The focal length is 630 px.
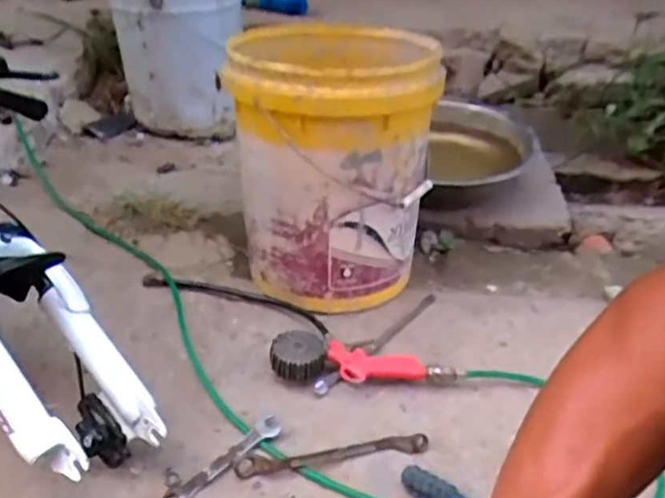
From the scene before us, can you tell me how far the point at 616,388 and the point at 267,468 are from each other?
18.33 inches

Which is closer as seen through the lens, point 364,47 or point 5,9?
point 364,47

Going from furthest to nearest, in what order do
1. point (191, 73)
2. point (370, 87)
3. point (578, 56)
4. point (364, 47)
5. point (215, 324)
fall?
point (578, 56) → point (191, 73) → point (364, 47) → point (215, 324) → point (370, 87)

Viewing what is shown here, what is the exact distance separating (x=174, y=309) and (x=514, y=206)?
71.9 centimetres

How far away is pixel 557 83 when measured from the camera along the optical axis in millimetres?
1725

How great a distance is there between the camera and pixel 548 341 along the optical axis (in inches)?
36.60

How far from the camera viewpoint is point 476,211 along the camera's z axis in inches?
47.42

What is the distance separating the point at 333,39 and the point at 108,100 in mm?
748

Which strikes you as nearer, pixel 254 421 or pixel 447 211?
pixel 254 421

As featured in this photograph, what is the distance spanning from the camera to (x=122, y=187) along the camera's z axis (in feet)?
4.163

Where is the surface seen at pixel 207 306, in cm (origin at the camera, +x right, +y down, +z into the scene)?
(-19.4, 8.9, 97.9)

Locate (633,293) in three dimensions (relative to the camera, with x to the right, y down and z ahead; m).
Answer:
(0.179, 0.027, 0.376)

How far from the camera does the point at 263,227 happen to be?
0.966 m

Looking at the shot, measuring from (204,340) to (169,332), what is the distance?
52 millimetres

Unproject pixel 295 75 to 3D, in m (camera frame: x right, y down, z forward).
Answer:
(-0.045, -0.214, 0.781)

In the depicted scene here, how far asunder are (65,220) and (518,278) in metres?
0.806

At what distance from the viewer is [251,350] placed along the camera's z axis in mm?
907

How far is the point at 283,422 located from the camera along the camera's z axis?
793mm

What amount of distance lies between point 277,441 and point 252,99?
43.8 centimetres

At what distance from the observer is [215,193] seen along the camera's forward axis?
51.68 inches

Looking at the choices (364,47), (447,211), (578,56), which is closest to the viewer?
(364,47)

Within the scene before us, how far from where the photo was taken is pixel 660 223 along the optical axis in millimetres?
1201

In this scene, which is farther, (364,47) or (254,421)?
(364,47)
